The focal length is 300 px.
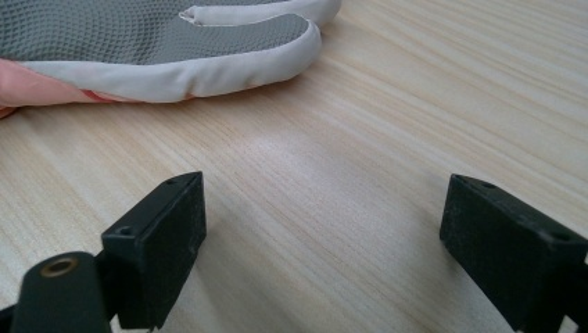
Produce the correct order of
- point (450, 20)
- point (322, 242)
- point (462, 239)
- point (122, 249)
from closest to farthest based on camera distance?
point (122, 249), point (462, 239), point (322, 242), point (450, 20)

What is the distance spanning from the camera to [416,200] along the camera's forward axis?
0.109 m

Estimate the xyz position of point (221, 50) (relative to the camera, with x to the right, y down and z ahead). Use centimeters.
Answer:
(-2.6, -4.2, 10.9)

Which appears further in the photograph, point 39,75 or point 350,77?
point 350,77

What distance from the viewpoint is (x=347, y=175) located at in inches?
4.48

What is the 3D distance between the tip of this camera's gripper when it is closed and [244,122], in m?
0.041

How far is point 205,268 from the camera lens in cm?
9.7

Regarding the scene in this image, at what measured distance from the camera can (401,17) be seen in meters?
0.159

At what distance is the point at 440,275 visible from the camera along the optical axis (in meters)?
0.096

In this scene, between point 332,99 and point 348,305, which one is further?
point 332,99

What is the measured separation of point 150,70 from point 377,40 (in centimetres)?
10.7

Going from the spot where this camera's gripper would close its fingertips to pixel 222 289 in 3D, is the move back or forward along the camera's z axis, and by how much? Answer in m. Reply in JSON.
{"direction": "back", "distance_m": 0.018}

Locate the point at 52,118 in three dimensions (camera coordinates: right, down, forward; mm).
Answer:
(-103, -20, 127)

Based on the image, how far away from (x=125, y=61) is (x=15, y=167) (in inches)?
2.38

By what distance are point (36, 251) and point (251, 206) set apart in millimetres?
73

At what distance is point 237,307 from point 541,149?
12.9 cm

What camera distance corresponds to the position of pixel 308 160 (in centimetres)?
11.7

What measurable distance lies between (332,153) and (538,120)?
3.53 inches

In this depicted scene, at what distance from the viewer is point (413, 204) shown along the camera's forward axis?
0.355 ft

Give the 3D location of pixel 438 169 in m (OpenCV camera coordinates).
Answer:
(0.056, 0.001, 0.115)

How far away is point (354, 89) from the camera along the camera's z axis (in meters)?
0.135

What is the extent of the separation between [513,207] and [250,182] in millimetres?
80

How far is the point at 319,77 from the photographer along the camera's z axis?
138mm

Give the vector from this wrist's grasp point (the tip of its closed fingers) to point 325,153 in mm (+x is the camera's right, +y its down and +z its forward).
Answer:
(4, -12, 6)

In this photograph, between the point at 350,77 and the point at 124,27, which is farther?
the point at 350,77

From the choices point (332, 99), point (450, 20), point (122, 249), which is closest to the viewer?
point (122, 249)

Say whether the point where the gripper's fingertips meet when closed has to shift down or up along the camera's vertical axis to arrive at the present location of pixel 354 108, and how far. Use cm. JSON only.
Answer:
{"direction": "up", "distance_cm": 3.1}
